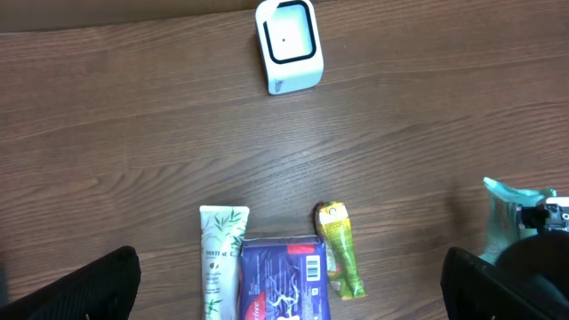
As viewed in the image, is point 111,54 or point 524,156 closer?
point 111,54

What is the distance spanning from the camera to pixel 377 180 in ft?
1.584

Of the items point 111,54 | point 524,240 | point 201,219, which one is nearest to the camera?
point 524,240

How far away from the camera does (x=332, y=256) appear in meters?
0.412

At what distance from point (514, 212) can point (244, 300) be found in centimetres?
34.6

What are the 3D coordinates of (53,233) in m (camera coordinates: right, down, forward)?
(-0.342, 0.108, 0.421)

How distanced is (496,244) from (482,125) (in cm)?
25.4

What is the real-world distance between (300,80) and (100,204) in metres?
0.361

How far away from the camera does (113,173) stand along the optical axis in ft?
1.455

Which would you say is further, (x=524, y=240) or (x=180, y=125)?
(x=180, y=125)

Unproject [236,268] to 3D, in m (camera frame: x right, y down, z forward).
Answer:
(-0.068, 0.151, 0.399)

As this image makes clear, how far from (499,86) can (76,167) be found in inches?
29.35

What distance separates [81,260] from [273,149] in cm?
32.8

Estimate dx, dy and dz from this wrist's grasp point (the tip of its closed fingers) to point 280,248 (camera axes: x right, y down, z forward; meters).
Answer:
(-0.006, 0.088, 0.301)

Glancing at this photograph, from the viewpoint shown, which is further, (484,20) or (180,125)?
(484,20)

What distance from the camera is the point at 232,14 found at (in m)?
0.508

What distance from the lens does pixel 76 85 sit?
18.13 inches

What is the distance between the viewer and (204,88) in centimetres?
48.0

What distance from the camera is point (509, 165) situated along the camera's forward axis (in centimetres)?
51.2

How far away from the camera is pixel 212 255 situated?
40.4 cm

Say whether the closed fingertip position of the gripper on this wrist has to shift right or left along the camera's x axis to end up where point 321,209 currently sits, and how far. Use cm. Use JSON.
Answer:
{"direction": "right", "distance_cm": 5.2}

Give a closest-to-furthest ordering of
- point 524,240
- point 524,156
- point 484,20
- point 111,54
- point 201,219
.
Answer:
point 524,240, point 201,219, point 111,54, point 524,156, point 484,20

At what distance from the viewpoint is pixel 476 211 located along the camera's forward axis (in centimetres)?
49.1

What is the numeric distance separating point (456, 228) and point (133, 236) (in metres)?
0.519

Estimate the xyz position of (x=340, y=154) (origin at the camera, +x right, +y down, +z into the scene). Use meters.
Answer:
(0.092, -0.010, 0.484)

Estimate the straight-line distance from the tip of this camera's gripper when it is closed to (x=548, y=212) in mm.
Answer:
321

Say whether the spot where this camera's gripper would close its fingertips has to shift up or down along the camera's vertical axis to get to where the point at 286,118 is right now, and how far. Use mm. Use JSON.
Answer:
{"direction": "up", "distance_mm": 103}
